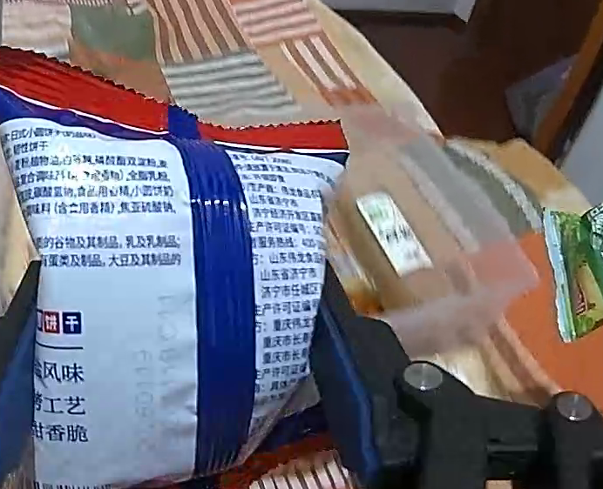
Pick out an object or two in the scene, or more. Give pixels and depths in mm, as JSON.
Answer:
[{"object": "bin", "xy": [462, 259], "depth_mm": 357}]

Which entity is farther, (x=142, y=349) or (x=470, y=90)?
(x=470, y=90)

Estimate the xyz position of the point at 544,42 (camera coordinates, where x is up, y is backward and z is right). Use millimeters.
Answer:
(751, -1919, 1029)

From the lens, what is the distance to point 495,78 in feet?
6.705

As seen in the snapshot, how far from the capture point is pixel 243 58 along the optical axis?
24.09 inches

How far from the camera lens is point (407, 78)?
6.109 feet

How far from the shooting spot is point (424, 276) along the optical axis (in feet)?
0.967

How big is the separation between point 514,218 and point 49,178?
36.5 centimetres

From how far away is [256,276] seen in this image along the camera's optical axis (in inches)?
3.83

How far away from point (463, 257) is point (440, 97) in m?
1.614

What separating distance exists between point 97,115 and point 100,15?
569 millimetres

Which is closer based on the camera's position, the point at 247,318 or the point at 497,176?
the point at 247,318

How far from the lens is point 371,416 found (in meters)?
0.078

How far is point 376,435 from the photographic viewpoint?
7.5cm

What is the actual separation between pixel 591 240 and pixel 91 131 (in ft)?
0.597

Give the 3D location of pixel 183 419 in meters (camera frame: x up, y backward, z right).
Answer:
(-0.033, -0.094, -0.020)

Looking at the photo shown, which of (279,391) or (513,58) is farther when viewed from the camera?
(513,58)

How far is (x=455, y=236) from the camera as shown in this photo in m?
0.370
